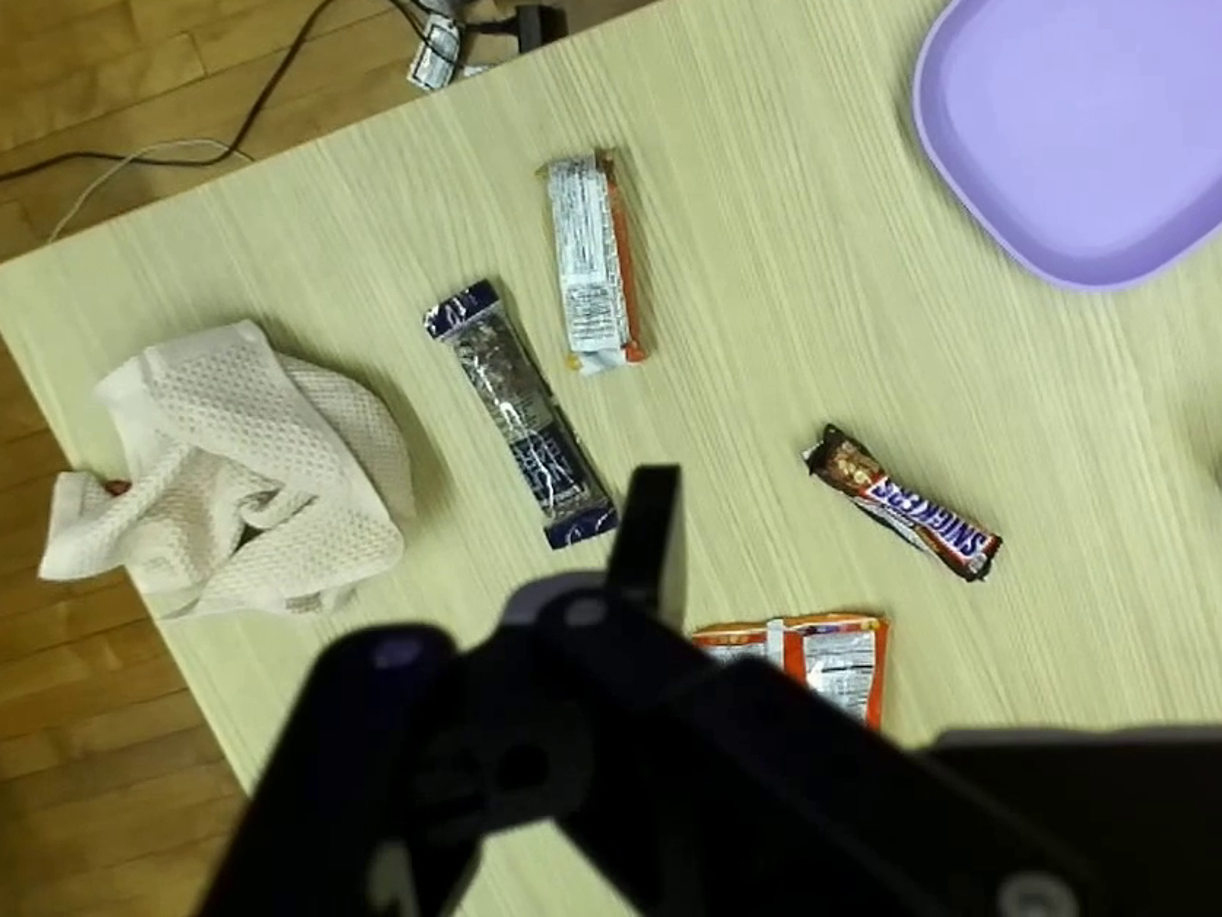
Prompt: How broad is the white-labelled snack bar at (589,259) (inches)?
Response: It's about 1.6 in across.

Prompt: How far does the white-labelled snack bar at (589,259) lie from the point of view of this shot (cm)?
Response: Roughly 59.2 cm from the viewpoint.

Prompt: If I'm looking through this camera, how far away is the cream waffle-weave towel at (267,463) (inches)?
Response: I'd estimate 23.6 in.

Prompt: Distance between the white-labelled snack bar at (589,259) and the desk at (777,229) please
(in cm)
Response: Around 10.7 cm, point to point.

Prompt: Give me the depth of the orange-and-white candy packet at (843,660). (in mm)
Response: I'd estimate 642 mm.

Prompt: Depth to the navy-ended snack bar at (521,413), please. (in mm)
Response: About 624 mm from the camera.

